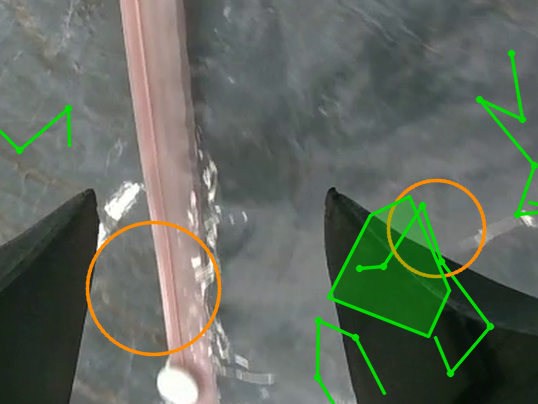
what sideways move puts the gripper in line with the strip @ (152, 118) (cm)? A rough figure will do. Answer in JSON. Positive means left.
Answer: {"left_cm": 2}
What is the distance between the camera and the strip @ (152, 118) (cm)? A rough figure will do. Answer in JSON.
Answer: {"answer_cm": 17}
